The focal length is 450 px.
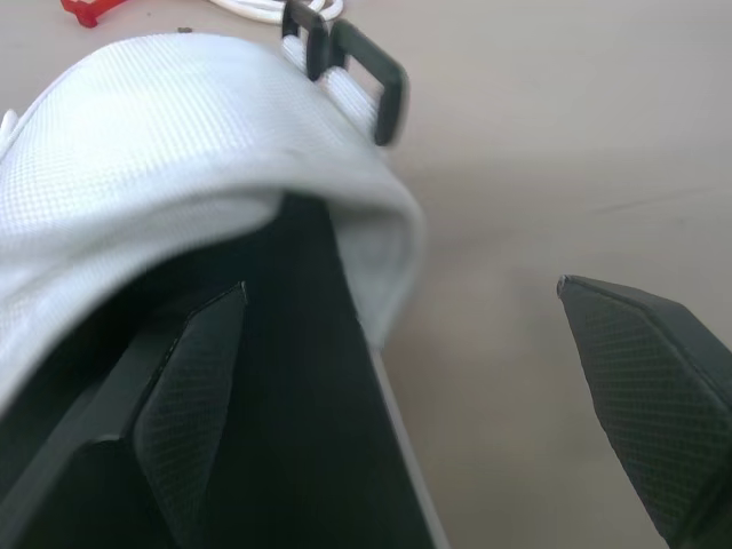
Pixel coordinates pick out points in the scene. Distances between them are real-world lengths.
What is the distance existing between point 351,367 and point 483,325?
1.79 inches

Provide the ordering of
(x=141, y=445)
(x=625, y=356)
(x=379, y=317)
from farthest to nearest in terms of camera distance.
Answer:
1. (x=379, y=317)
2. (x=625, y=356)
3. (x=141, y=445)

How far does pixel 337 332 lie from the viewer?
93mm

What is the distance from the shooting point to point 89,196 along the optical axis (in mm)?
70

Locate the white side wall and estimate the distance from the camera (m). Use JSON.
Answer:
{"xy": [230, 195], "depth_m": 0.077}

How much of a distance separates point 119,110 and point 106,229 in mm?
27

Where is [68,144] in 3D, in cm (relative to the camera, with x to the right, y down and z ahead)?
(-5.2, -2.3, 7.7)

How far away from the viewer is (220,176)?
73mm

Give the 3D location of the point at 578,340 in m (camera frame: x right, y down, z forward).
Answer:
(0.045, 0.014, 0.095)

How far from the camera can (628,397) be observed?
7.5cm

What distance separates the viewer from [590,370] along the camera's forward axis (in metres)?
0.090

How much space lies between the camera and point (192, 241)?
0.256ft

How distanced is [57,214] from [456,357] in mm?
90

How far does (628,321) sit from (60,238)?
0.093 m

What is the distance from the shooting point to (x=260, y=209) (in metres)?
0.082

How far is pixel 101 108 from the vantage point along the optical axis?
0.084 metres

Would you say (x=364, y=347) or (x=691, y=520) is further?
(x=364, y=347)
